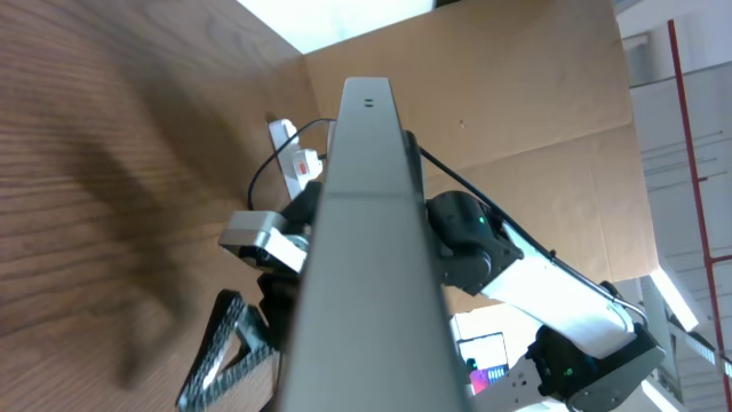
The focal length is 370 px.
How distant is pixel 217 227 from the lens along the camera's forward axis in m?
0.393

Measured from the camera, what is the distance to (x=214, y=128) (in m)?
0.436

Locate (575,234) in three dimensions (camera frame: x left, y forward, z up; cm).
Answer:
(-55.6, 99.5, -7.4)

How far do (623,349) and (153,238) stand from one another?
429 mm

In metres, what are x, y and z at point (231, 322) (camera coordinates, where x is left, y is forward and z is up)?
(0.093, 0.251, -0.078)

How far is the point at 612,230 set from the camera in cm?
98.0

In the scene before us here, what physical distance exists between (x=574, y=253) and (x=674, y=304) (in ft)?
8.211

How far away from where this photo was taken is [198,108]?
1.356ft

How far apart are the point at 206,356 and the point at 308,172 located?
0.399 meters

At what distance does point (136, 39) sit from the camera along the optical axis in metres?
0.336

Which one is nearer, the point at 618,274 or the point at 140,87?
the point at 140,87

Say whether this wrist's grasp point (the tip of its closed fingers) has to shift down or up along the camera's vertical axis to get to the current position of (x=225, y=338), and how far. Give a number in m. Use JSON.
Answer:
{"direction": "down", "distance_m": 0.054}

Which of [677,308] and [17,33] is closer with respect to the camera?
[17,33]

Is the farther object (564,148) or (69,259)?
(564,148)

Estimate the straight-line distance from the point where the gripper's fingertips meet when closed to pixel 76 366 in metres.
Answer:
0.212

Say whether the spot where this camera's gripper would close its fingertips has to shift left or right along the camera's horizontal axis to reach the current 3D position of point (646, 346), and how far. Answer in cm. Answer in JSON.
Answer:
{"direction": "right", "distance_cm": 25.7}

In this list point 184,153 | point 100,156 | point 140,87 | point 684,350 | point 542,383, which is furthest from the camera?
point 684,350

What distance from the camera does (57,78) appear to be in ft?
0.807

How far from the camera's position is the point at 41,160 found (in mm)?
222

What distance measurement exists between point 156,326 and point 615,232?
1078mm

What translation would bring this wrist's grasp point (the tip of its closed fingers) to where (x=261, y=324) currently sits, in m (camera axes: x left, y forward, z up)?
(0.079, 0.181, -0.054)

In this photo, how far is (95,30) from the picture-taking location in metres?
0.290

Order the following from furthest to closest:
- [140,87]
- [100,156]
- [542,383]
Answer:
[542,383]
[140,87]
[100,156]

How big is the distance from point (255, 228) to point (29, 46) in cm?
19.0

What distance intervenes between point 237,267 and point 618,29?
1.024m

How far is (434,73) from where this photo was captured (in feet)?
3.195

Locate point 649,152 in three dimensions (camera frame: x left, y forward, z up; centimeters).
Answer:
(-212.5, 279.4, 40.8)
